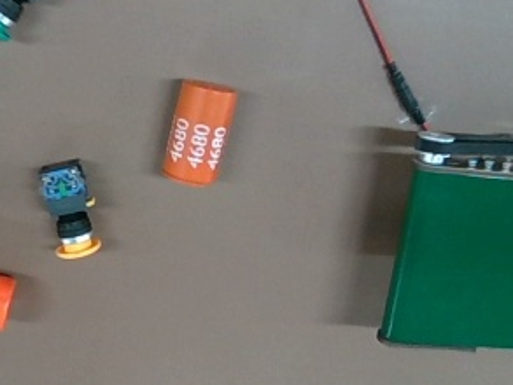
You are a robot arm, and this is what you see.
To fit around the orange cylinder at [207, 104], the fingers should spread forty-six millimetres.
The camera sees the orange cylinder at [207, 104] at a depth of five hundred twenty-nine millimetres.
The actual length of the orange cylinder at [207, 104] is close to eighty-two millimetres.
